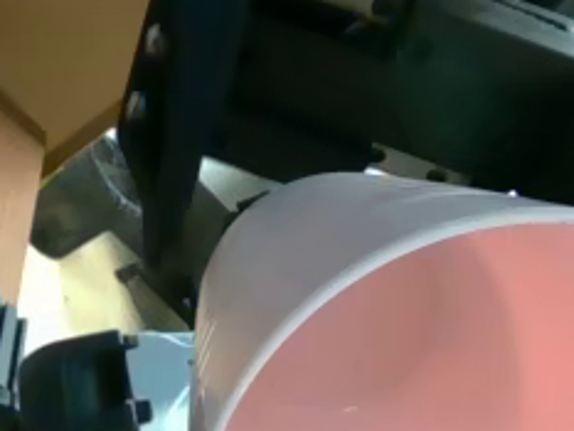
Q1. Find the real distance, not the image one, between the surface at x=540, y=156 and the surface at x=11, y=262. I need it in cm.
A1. That's roughly 61.7 cm.

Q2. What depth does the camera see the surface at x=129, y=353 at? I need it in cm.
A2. About 45.6 cm from the camera.

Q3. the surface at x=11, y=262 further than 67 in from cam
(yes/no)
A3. no

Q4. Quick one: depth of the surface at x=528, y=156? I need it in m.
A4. The surface at x=528, y=156 sits about 0.221 m away.

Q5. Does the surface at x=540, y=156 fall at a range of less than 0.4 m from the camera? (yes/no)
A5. yes

